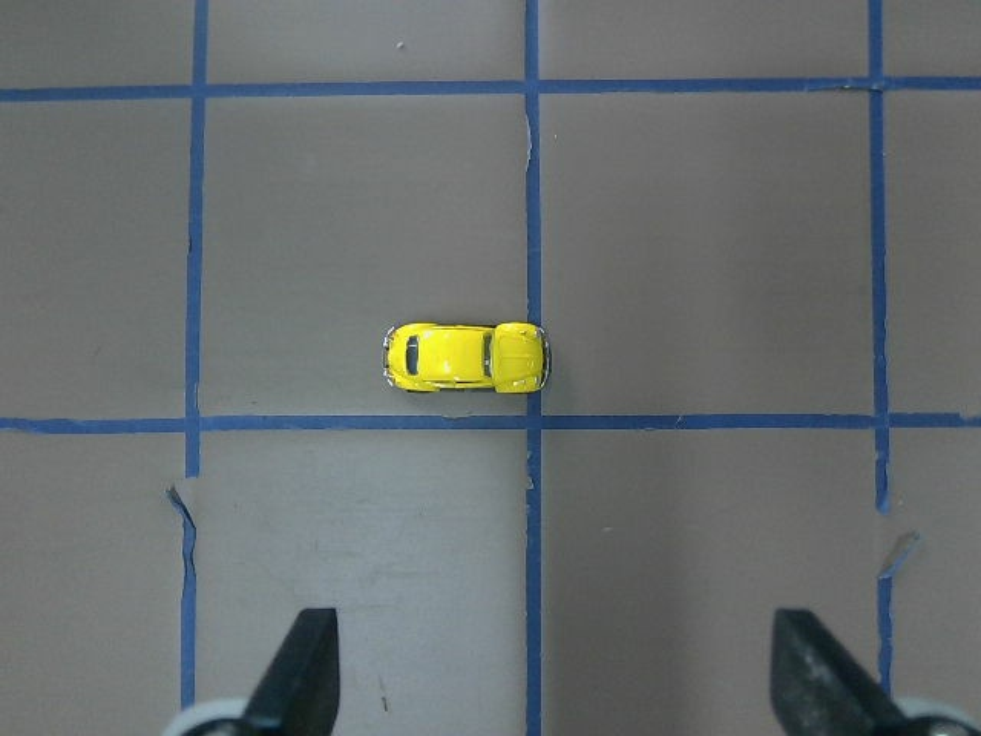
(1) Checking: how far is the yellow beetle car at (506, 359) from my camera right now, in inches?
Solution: Around 18.2 inches
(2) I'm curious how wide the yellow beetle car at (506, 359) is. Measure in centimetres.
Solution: Around 4.1 centimetres
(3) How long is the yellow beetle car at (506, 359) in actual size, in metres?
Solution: Around 0.112 metres
